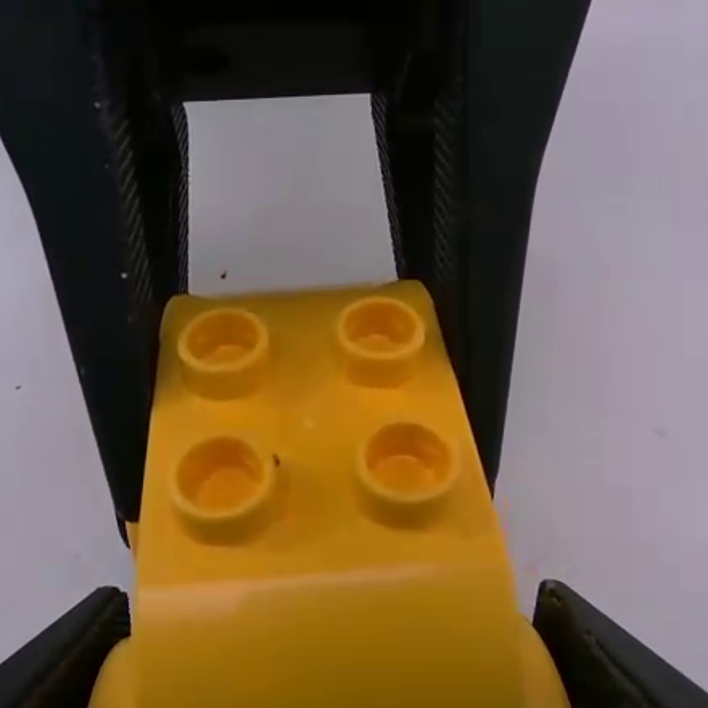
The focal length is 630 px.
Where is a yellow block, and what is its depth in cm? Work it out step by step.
Location: (329, 623)
Edge pixels: (139, 525), (496, 525)
Span in pixels = 496 − 139 = 357 px
Physical span ≈ 3.4 cm
Depth = focal length × physical span ÷ span in pixels = 630 × 3.4 ÷ 357 = 6.0 cm
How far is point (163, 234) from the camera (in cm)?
9.7
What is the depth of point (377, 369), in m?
0.068
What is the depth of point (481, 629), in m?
0.056
